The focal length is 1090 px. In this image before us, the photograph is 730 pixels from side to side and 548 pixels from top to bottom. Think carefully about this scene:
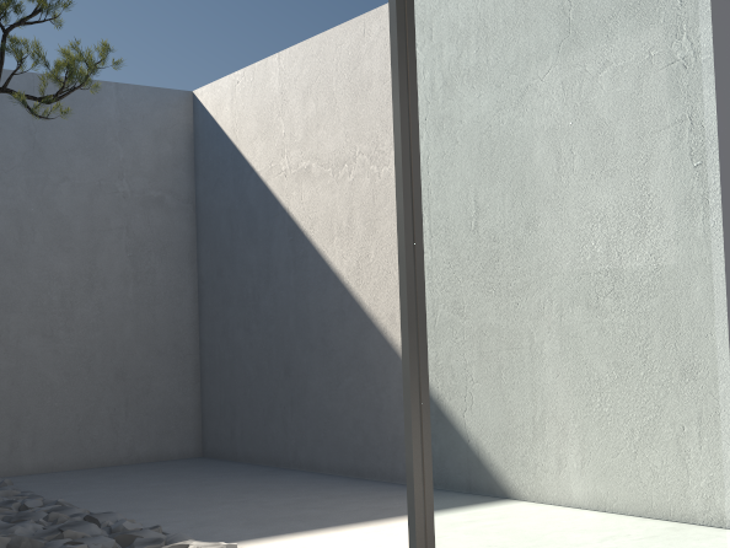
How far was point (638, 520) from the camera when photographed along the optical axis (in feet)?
7.29

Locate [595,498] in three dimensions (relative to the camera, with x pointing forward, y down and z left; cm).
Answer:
(215, 45, -46)

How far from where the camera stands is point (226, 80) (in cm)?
784

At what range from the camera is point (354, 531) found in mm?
4656

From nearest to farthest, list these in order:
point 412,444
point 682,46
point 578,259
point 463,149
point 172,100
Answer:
point 412,444, point 463,149, point 578,259, point 682,46, point 172,100

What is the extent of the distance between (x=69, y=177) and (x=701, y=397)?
6076mm

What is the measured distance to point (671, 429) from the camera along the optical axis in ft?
7.55

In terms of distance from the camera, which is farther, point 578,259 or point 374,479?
point 374,479

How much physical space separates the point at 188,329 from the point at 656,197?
6130 millimetres

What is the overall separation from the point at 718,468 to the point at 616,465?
0.33 meters

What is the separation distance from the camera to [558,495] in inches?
82.4

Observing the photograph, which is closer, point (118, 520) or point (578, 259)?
point (578, 259)

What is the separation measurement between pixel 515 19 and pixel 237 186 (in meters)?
5.71

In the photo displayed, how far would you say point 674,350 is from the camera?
91.5 inches

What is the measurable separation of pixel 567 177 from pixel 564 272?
19cm

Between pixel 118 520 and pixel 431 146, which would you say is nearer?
pixel 431 146

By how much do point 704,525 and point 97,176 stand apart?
618 centimetres

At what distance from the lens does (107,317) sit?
775cm

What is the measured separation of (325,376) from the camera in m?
6.77

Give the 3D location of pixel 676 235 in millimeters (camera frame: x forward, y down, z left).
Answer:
(2356, -84, -679)

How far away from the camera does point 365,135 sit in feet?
21.1

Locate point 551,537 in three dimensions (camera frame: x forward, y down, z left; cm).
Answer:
(207, 51, -36)

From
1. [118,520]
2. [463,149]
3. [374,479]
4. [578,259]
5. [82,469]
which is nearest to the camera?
[463,149]
